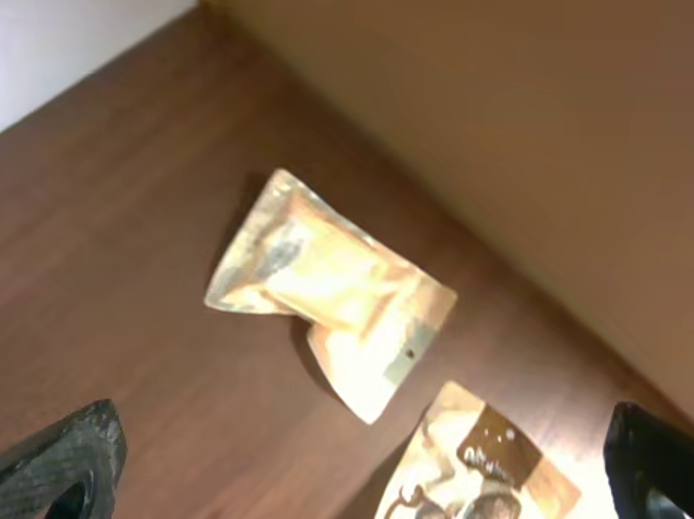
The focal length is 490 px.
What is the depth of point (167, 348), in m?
0.459
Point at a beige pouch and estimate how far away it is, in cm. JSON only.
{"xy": [304, 268], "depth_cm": 47.5}
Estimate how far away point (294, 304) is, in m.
0.457
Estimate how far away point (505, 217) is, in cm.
50.8
